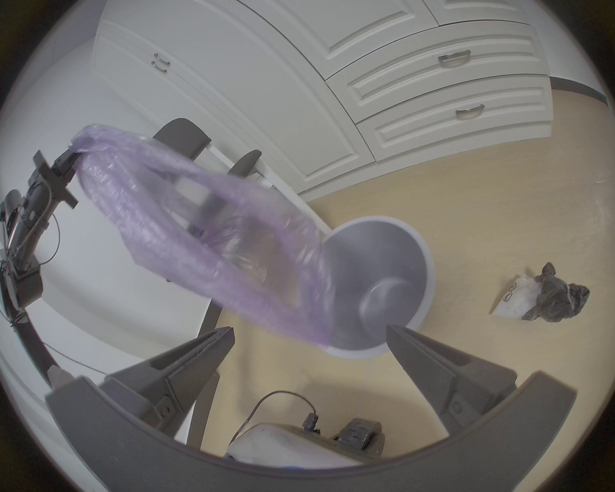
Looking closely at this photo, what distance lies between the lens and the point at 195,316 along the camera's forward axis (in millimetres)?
885

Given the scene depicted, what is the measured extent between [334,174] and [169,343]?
1325 millimetres

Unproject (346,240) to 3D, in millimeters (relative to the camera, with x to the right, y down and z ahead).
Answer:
(79, -13, 328)

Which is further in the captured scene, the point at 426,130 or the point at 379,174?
the point at 379,174

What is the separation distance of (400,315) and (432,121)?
0.618 metres

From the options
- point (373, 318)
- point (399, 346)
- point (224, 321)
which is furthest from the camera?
point (224, 321)

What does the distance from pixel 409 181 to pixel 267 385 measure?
3.052 ft

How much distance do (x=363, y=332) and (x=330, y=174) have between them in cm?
65.9

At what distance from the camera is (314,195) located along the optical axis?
0.906 m

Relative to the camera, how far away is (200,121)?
1.939ft

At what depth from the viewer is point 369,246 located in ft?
1.082

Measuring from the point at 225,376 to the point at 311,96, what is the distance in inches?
49.21

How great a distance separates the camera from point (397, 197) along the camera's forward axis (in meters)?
0.557

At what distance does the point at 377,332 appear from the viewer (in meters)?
0.376

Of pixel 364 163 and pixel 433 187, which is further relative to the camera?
pixel 364 163

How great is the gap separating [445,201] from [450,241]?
147 mm

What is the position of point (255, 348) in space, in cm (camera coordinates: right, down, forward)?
(-22.4, 43.6, 62.8)

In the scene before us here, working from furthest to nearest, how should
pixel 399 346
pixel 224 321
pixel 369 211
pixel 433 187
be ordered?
pixel 224 321 > pixel 369 211 > pixel 433 187 > pixel 399 346

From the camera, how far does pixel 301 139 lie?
612mm

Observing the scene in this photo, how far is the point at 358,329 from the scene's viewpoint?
0.382 m

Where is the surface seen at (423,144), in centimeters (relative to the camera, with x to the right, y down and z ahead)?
(42.4, -37.4, 47.2)

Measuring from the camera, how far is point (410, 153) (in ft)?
1.748
